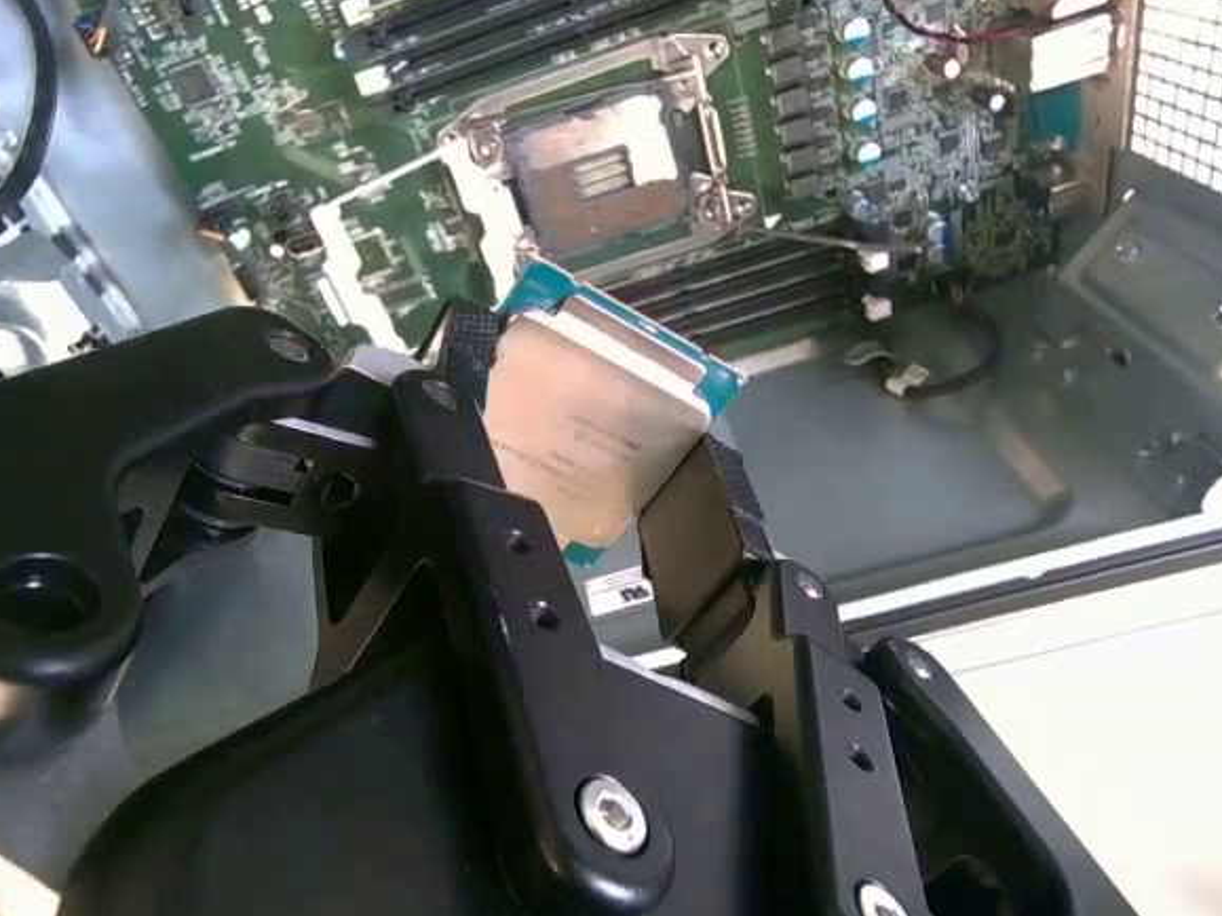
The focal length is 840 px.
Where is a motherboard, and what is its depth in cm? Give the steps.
Pixel: (395, 123)
Edges: (163, 145), (1020, 145)
Span in the image = 1020 − 163 = 857 px
Real span ≈ 30.5 cm
Distance = focal length × real span / span in the image = 840 × 30.5 / 857 = 29.9 cm
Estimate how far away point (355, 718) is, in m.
0.07
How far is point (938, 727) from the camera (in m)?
0.10
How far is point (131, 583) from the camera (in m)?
0.07
